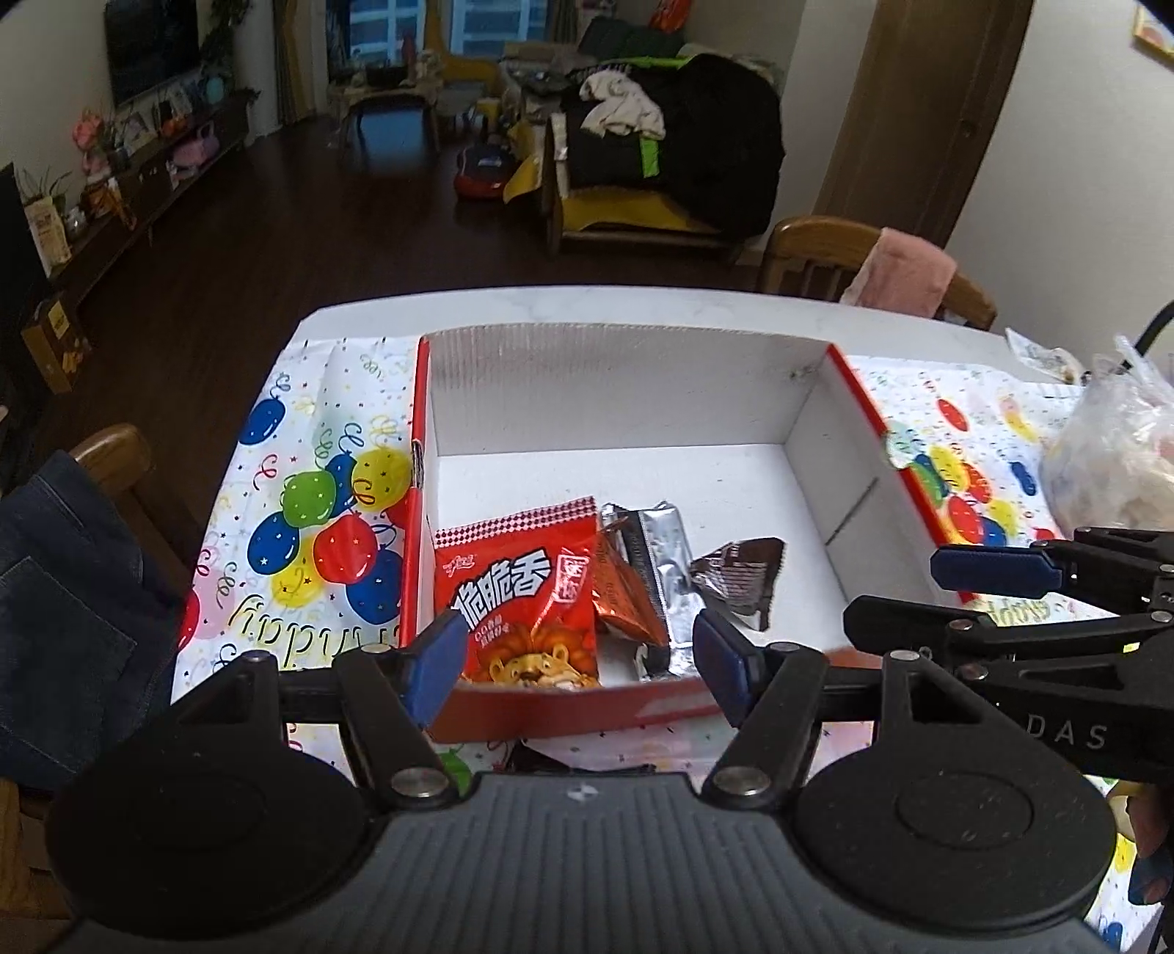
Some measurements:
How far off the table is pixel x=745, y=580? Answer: 3 centimeters
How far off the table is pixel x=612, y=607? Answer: 5 centimeters
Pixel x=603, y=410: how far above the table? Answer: 4 centimeters
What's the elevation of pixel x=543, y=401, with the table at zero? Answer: 5 centimeters
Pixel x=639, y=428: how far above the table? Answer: 2 centimeters
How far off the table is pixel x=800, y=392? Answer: 6 centimeters
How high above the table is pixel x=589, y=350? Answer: 9 centimeters
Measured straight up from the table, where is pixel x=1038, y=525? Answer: 0 centimeters
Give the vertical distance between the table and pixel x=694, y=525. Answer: 0 centimeters
